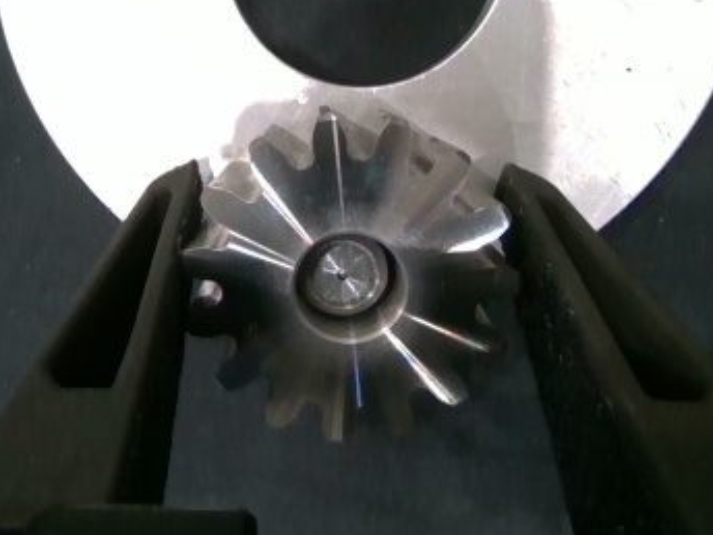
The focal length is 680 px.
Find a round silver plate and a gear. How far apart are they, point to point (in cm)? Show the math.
Round silver plate: at (571, 88), depth ≈ 11.9 cm
Gear: at (345, 262), depth ≈ 10.1 cm
Difference in the image plane ≈ 5.1 cm
Depth difference = 11.9 - 10.1 = 1.8 cm
Distance = √(difference in the image plane² + depth difference²) = √(5.1² + 1.8²) = 5.4 cm
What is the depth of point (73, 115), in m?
0.12
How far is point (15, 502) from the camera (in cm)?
6.6
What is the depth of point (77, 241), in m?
0.13
